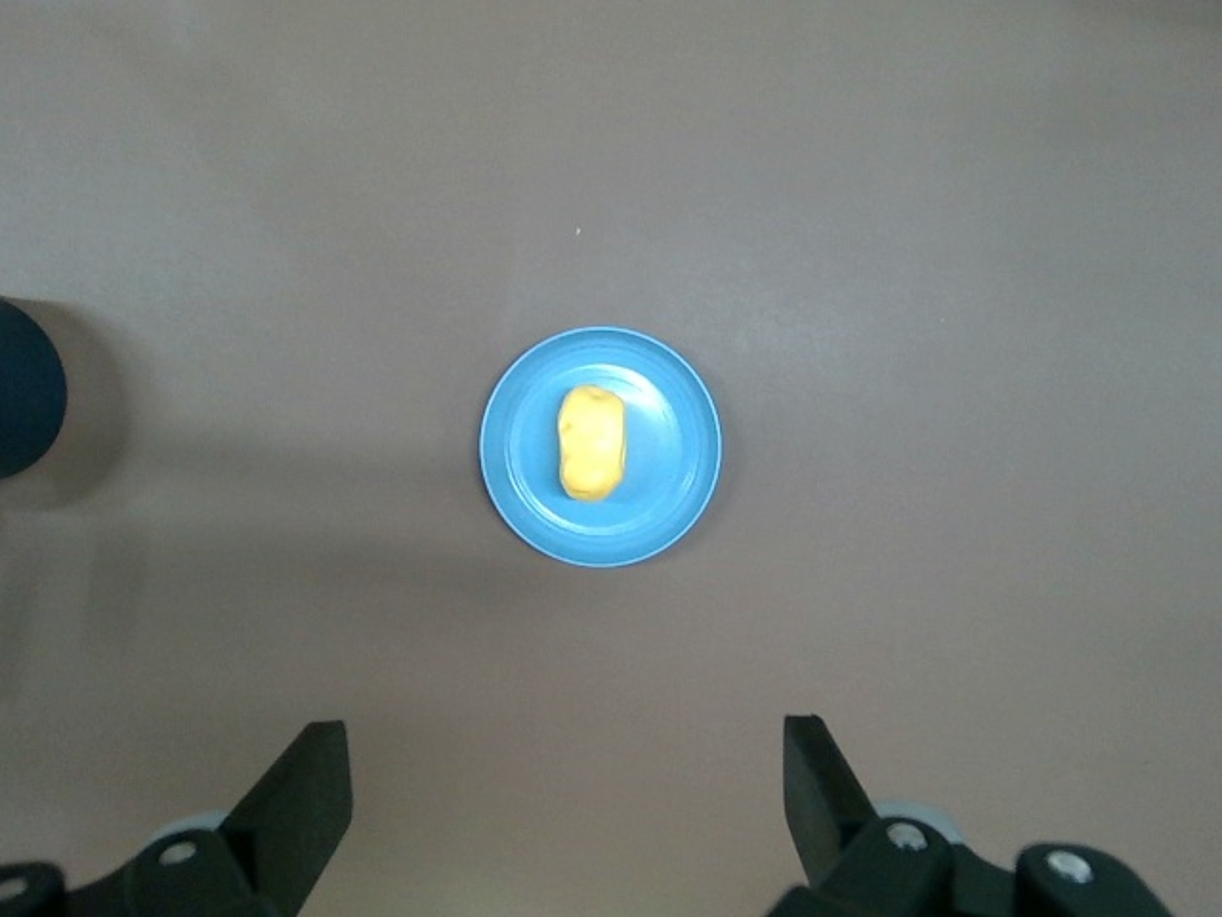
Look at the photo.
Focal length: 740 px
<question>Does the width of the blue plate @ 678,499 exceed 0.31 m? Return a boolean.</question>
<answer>false</answer>
